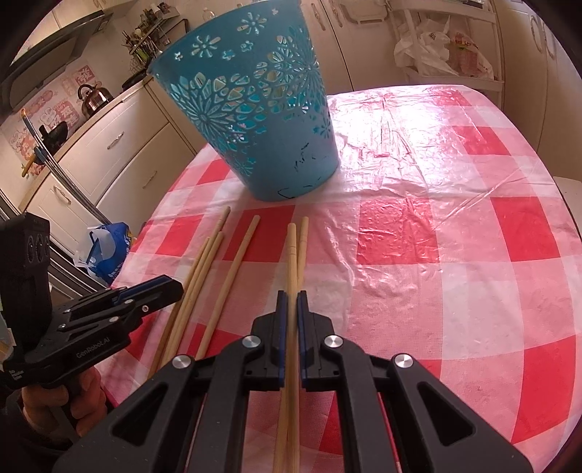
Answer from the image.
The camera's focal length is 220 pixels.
> Say which is more distant from the camera: the spot at <268, 87> or the spot at <217, 189>.
the spot at <217, 189>
> Compute the depth of the spot at <362, 194> in camera coordinates. (Unit: mm) A rough figure will do.
170 mm
> Please identify which of the spot at <407, 418> and the spot at <362, 206> is nearest the camera.
the spot at <407, 418>
> What's the length of the vector from the spot at <451, 209> to the spot at <362, 194> (mm)? A rough figure will do.
73 mm
